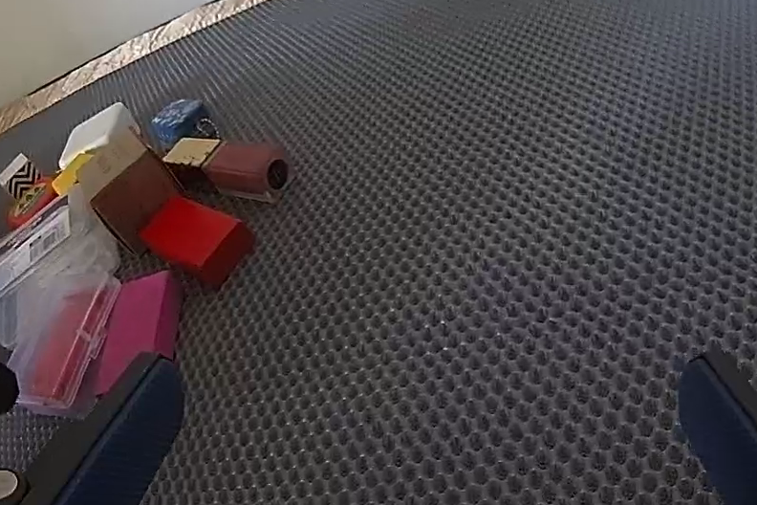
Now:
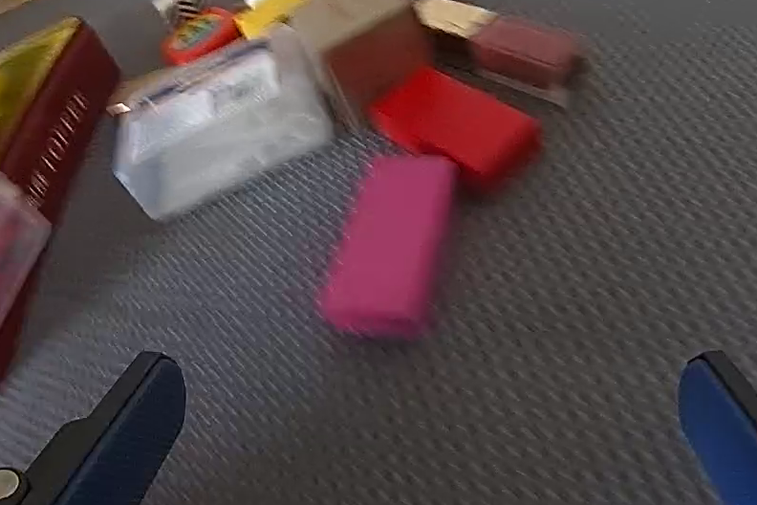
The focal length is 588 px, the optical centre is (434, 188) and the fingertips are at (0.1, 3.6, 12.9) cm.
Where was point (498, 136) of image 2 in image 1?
[216, 238]
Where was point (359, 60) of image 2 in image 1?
[118, 202]
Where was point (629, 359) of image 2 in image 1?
[314, 383]
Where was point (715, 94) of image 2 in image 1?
[404, 157]
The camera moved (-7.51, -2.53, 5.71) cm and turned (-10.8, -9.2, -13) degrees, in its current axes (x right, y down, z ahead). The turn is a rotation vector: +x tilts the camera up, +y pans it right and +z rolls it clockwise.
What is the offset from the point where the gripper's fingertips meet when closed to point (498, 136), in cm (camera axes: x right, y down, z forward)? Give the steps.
Match in image 1: (216, 238)
Lens distortion: small
Corrected for the turn = (216, 238) rotated by (10.8, 9.2, 13) degrees = (323, 90)
Parallax in x = 323 - 498 = -175 px
Pixels from centre = 323 - 434 = -111 px
Depth = (focal length × move right - pixels from centre × move ahead) / parallax = (588 × (-7.51) - (-111) × 5.71) / (-175) = (-4415.88 - (-633.81)) / (-175) = -3782.07 / (-175) = 21.6 cm
Right of the camera = (x - centre x) × depth / focal length = (498 - 434) × 21.6 / 588 = 2.4 cm
Down from the camera = (y - centre y) × depth / focal length = (136 - 188) × 21.6 / 588 = -1.9 cm
Offset = (right, down, depth) - fingertips = (2.4, -1.9, 21.6) - (0.1, 3.6, 12.9) = (2.3, -5.5, 8.7) cm
Is that point where the fingertips would close? no
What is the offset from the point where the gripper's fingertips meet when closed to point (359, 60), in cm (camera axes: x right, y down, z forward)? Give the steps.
Match in image 1: (118, 202)
Lens distortion: too large to triangulate
Depth ≈ 22.7 cm
Right of the camera ≈ -2.9 cm
Down from the camera ≈ -5.1 cm
Offset = (right, down, depth) - fingertips = (-2.9, -5.1, 22.7) - (0.1, 3.6, 12.9) = (-3.0, -8.7, 9.8) cm
Is that point where the fingertips would close? no
